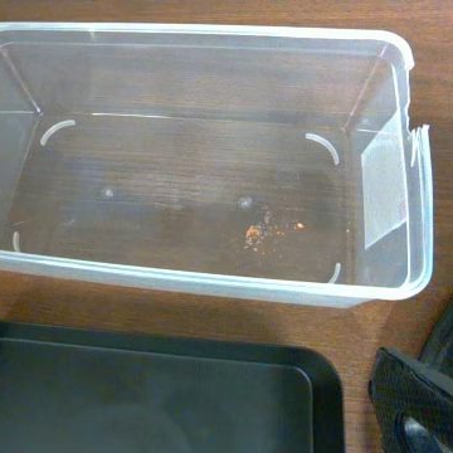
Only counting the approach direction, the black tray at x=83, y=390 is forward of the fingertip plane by 14.5 centimetres.
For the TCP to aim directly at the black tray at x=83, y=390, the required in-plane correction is 6.8 centimetres to the left and 16.7 centimetres down.
